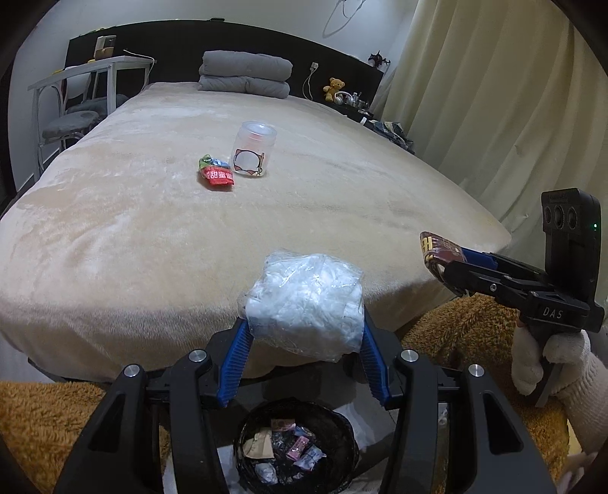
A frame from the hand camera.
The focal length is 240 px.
### How much distance separates the camera from the beige bedspread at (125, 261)? Give it in mm.
~166 millimetres

### Quick one: is the white plastic bag under 31 millimetres wide?
no

